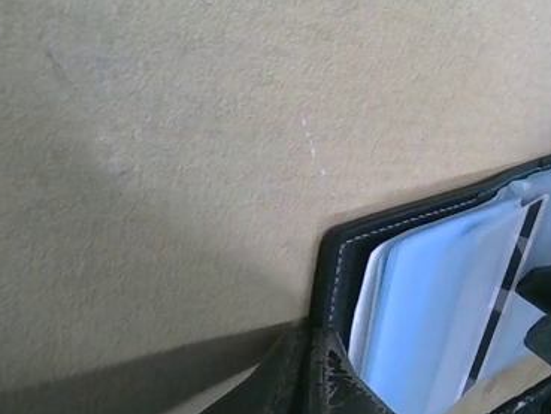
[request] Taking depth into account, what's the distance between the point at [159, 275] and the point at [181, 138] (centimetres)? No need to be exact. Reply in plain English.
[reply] I get 3 cm.
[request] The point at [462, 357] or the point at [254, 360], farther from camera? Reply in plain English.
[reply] The point at [462, 357] is the more distant one.
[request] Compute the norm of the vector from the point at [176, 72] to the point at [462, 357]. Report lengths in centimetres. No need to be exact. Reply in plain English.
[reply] The distance is about 15 cm.
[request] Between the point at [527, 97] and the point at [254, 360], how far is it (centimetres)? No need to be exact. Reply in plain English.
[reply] I get 11 cm.
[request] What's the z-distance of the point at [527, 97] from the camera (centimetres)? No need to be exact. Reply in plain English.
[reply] Approximately 17 cm.
